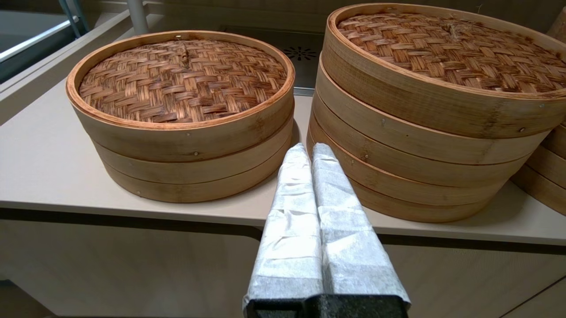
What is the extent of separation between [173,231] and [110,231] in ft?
0.257

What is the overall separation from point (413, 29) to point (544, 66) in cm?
12.7

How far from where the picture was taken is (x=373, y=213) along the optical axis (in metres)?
0.338

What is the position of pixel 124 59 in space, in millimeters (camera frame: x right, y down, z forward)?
(-209, -131, 368)

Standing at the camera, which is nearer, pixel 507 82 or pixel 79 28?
pixel 507 82

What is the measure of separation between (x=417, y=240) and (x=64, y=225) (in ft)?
1.362

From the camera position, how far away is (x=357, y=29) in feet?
1.038

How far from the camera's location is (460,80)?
244 millimetres

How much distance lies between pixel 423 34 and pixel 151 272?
46.6 cm

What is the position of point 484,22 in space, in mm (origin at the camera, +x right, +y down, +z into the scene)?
(235, -163, 335)

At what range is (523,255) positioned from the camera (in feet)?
1.109

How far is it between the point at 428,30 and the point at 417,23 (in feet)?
0.071

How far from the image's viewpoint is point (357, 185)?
330 millimetres

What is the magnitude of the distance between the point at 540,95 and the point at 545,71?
0.220ft

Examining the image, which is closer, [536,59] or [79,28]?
[536,59]

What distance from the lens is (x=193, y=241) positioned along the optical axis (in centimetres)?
34.4

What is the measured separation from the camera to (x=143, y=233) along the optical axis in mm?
335

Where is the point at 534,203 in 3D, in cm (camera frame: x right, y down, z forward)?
(31.3, 5.4, 35.5)

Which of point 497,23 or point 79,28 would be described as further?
point 79,28

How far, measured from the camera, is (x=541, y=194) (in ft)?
1.162

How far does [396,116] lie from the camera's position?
25.4 centimetres
